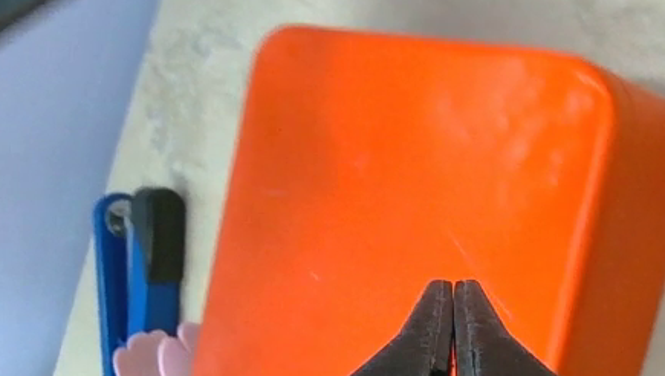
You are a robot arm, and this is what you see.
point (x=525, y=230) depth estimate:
190 mm.
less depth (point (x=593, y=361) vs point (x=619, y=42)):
Point (x=593, y=361).
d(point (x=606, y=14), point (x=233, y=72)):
262 mm.
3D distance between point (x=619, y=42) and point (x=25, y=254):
559 mm.
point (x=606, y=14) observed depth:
244 mm.
